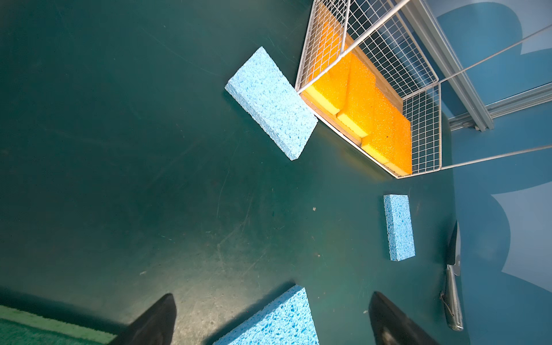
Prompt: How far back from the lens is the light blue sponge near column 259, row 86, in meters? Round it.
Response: 0.23 meters.

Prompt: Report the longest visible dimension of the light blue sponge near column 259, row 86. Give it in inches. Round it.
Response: 5 inches.

